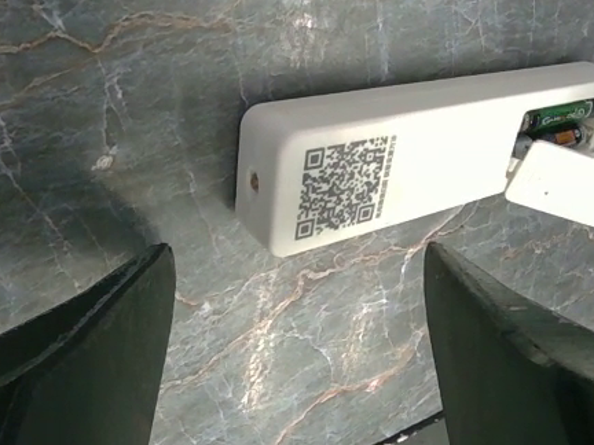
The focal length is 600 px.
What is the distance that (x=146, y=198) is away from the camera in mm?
145

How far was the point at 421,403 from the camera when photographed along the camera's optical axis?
286 millimetres

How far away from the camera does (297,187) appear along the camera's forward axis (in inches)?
5.53

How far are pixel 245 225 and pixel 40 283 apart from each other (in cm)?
5.1

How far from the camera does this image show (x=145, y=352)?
0.399 ft

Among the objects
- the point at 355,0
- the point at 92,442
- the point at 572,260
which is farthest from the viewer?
the point at 572,260

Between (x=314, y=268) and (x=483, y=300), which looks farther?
(x=314, y=268)

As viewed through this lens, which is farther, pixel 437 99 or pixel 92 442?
pixel 437 99

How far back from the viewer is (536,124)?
0.618 ft

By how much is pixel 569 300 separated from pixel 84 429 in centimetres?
30.1

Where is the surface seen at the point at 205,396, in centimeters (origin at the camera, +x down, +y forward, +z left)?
(5.5, 19.5, 2.9)

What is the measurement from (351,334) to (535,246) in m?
0.107

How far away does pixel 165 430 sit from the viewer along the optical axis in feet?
0.631

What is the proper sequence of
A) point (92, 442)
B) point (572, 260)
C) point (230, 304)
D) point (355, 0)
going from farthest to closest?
1. point (572, 260)
2. point (230, 304)
3. point (355, 0)
4. point (92, 442)

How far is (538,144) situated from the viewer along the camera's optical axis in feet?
0.583

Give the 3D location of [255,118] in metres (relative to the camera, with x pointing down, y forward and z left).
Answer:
(-0.025, 0.141, 0.010)

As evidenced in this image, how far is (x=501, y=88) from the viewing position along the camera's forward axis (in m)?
0.176

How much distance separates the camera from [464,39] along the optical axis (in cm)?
17.8

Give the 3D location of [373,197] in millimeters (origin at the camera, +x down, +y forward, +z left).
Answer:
(-7, 157, -20)

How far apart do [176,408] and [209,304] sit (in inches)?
1.56

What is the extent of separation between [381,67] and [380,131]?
28 mm

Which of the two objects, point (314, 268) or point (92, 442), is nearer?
point (92, 442)
